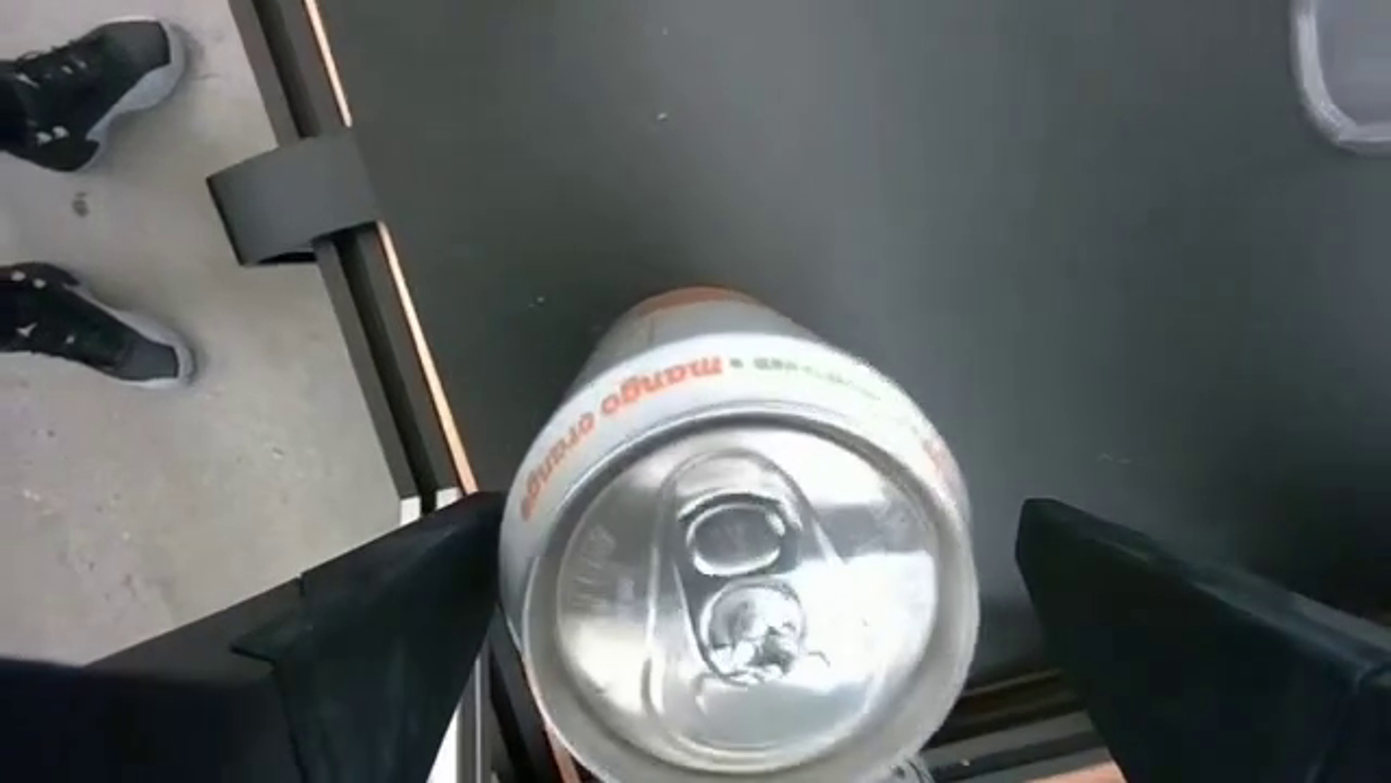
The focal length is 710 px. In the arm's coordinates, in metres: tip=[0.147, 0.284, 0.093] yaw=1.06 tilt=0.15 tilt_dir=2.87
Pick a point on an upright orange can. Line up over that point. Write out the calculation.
Upright orange can: pixel (735, 570)
Spot straight below the gripper: (768, 513)
Offset right in the picture ≈ -0.006 m
Offset up in the picture ≈ 0.002 m
Picture right, in the arm's axes = (cos(yaw), sin(yaw)) = (cos(1.06), sin(1.06)) = (0.489, 0.872)
Picture up, in the arm's axes = (-sin(yaw), cos(yaw)) = (-0.872, 0.489)
Move = offset right × picture right + offset up × picture up = -0.006 × (0.489, 0.872) + 0.002 × (-0.872, 0.489) = (-0.005, -0.004) m
Target = tip + move = (0.147, 0.284) + (-0.005, -0.004) = (0.142, 0.280) m
Distance to move = √((-0.005)² + (-0.004)²) = 0.006 m
Lined up before the move (within 0.02 m)? 0.006 < 0.02, so yes
